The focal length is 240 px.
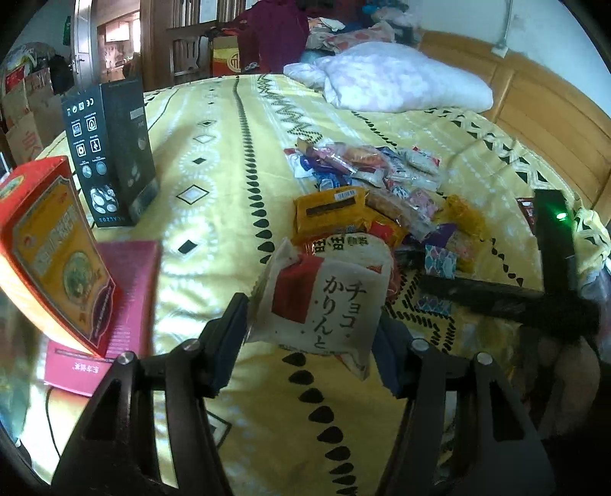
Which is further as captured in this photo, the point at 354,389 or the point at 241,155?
the point at 241,155

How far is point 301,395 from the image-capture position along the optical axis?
0.150 meters

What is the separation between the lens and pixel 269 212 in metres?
0.295

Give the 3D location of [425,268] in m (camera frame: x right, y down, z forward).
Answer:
(0.130, 0.027, 0.220)

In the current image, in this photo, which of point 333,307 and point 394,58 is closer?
point 333,307

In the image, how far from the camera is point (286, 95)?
71.8 centimetres

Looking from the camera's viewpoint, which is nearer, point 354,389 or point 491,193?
point 354,389

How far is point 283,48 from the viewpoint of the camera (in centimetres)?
113.7

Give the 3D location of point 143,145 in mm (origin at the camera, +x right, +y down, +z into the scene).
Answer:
(-217, -133, 248)

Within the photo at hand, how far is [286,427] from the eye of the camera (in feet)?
0.423

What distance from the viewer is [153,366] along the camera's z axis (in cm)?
6.2

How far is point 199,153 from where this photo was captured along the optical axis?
15.01 inches

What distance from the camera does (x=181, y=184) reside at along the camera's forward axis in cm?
31.6

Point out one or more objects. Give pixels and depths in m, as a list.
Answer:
- white pillow (401, 76): 0.610 m
- black box (111, 153): 0.184 m
- pink box (126, 305): 0.167 m
- yellow patterned bedspread (229, 153): 0.391 m

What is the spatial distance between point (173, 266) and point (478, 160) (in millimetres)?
679

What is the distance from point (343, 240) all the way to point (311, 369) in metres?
0.128

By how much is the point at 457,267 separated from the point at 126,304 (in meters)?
0.368

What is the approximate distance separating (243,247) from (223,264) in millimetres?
31
